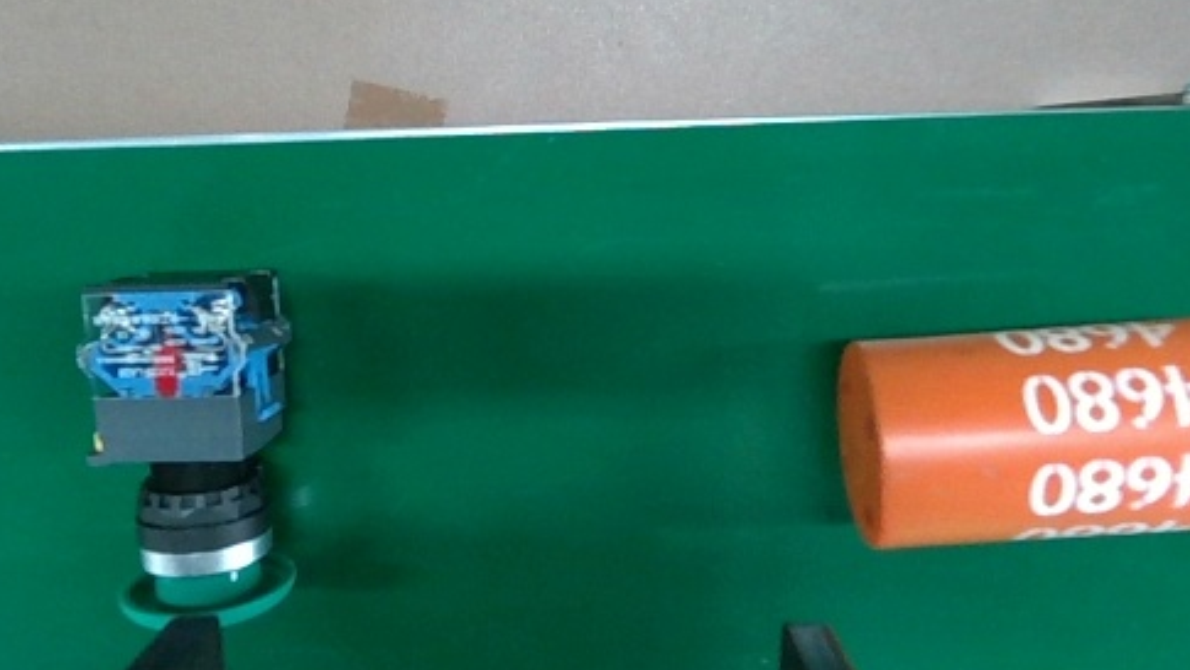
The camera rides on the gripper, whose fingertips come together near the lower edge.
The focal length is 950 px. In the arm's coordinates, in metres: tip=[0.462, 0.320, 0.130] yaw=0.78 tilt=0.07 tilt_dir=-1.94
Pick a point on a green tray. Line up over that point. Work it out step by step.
Green tray: pixel (558, 494)
Where the gripper would land: (541, 513)
Offset right in the image ≈ 0.004 m
Offset up in the image ≈ 0.004 m
Image right, in the arm's axes = (cos(yaw), sin(yaw)) = (cos(0.78), sin(0.78)) = (0.711, 0.703)
Image up, in the arm's axes = (-sin(yaw), cos(yaw)) = (-0.703, 0.711)
Move = offset right · image right + offset up · image up = 0.004 · (0.711, 0.703) + 0.004 · (-0.703, 0.711) = (0.000, 0.006) m
Goal = tip + move = (0.462, 0.320) + (0.000, 0.006) = (0.462, 0.326) m
Length of the move = √(0.000² + 0.006²) = 0.006 m
Lined up already (within 0.02 m)? 0.006 < 0.02, so yes
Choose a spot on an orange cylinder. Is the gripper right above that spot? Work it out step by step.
Orange cylinder: pixel (1151, 423)
Where the gripper would land: (541, 513)
Offset right in the image ≈ 0.125 m
Offset up in the image ≈ 0.031 m
Image right, in the arm's axes = (cos(yaw), sin(yaw)) = (cos(0.78), sin(0.78)) = (0.711, 0.703)
Image up, in the arm's axes = (-sin(yaw), cos(yaw)) = (-0.703, 0.711)
Move = offset right · image right + offset up · image up = 0.125 · (0.711, 0.703) + 0.031 · (-0.703, 0.711) = (0.067, 0.110) m
Goal = tip + move = (0.462, 0.320) + (0.067, 0.110) = (0.529, 0.430) m
Length of the move = √(0.067² + 0.110²) = 0.129 m
Lined up (within 0.02 m)? 0.129 ≥ 0.02, so no
